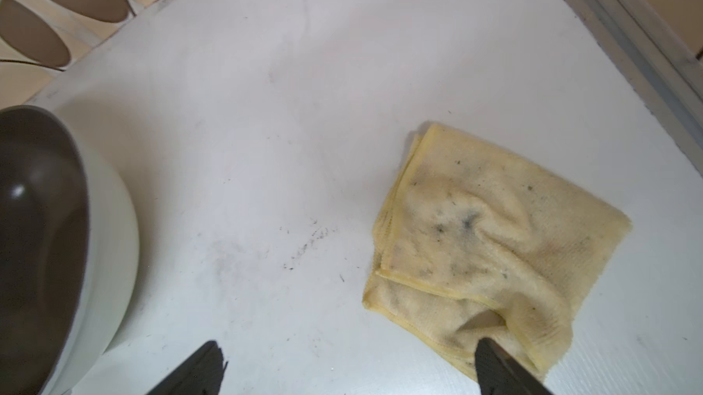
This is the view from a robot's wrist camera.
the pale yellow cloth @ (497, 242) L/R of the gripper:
Right.
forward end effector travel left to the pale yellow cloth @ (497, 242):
10.7 centimetres.
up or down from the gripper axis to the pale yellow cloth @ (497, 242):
Down.
